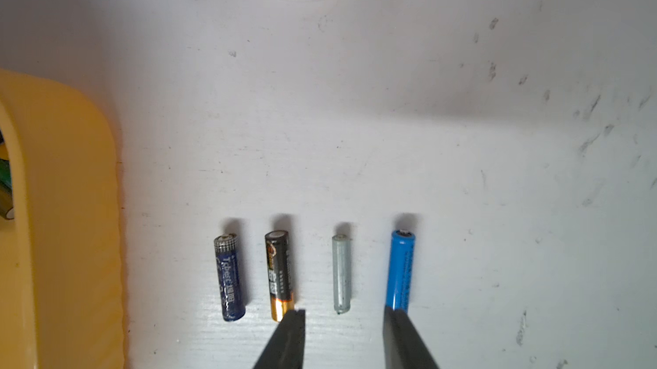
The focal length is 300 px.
**Question:** How much further along its pointing direction must the tool tip go to reach the level of the black-and-copper battery at pixel (277, 243), in inches? Leave out the unit.
**Answer:** 2.8

**Question:** Say how far the tool tip is from the dark blue battery at pixel (233, 309). Use inches. Leave out the unit.
**Answer:** 4.4

**Question:** Please find the distance between the slim silver battery at pixel (341, 245) and the gripper's fingertips. Use inches. Leave out the unit.
**Answer:** 3.2

**Question:** Before grasping the black-and-copper battery at pixel (277, 243), should you move the gripper right?
**Answer:** No

